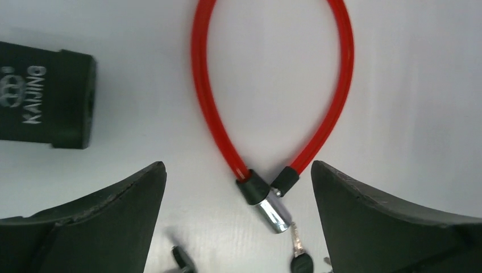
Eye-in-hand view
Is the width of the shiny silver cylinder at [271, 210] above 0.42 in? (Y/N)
Y

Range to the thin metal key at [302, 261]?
9.6 in.

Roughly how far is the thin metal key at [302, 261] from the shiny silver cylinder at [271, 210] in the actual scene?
About 3.2 in, straight-line.

